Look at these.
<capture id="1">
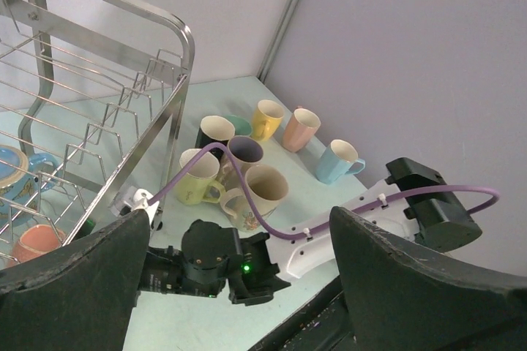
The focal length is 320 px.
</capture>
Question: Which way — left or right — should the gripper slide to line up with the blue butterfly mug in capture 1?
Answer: left

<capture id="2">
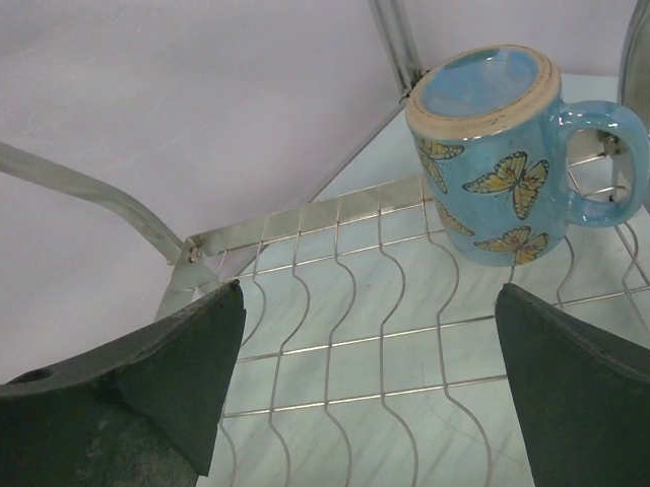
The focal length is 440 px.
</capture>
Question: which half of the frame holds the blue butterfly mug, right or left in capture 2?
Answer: right

